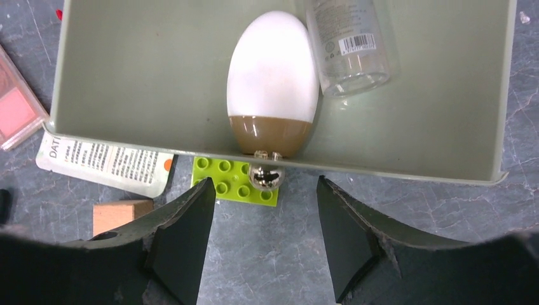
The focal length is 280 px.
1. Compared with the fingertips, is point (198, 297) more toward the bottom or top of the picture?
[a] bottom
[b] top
[a]
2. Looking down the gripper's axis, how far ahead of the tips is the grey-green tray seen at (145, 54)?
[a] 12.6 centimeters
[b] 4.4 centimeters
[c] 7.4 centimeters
[c]
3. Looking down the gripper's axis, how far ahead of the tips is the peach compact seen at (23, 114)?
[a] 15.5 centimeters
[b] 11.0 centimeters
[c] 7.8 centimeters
[c]
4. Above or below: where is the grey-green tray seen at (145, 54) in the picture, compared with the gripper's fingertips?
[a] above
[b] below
[a]
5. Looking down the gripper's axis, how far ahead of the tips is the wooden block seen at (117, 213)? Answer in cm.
0.6 centimeters
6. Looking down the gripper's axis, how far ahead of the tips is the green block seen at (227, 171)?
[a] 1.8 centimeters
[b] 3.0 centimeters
[b]
